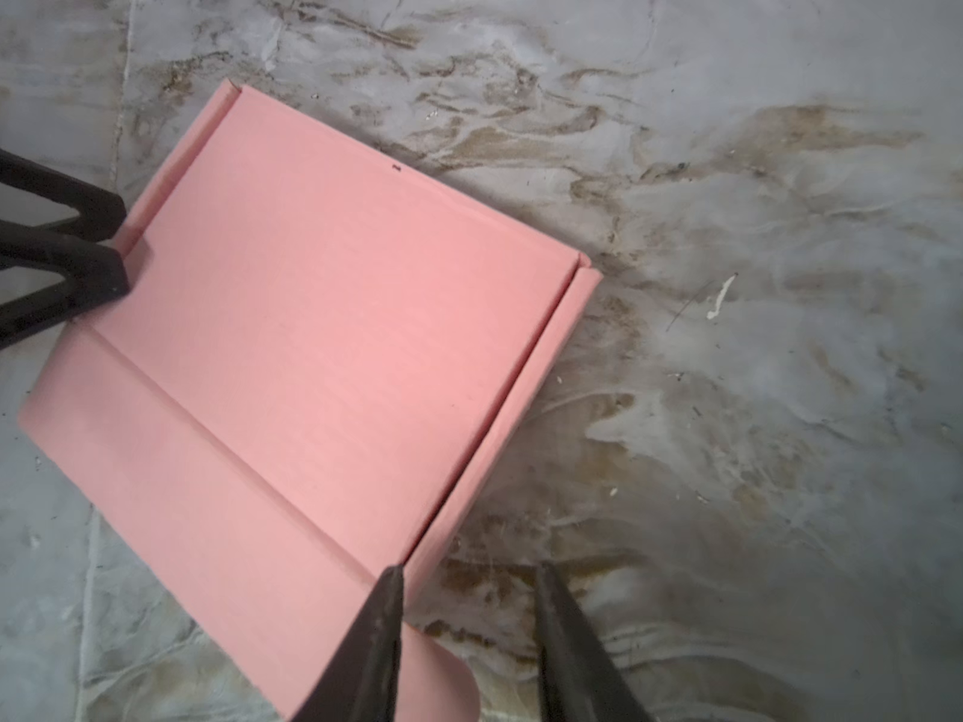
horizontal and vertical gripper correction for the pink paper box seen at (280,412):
Left by 6 cm, then up by 2 cm.
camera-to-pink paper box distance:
12 cm.
